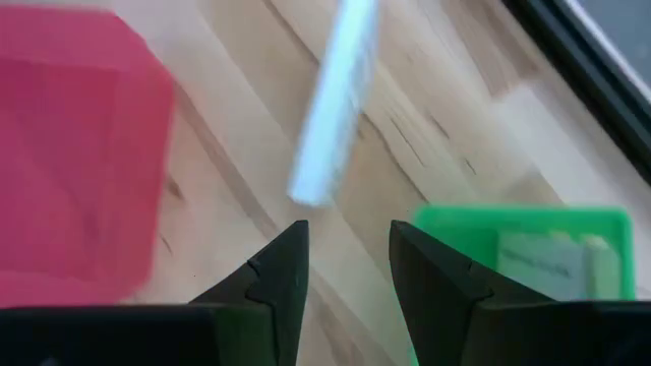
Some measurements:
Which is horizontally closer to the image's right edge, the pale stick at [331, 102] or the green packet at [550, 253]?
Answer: the green packet
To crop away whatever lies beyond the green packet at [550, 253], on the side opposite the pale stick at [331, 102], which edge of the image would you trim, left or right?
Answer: right
